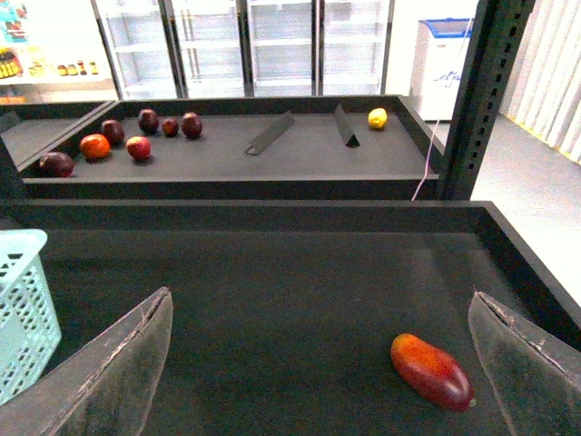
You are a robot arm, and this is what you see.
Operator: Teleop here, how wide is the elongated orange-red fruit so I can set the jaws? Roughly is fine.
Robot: Approximately 68 mm.
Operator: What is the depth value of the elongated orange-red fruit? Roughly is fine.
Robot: Approximately 468 mm.
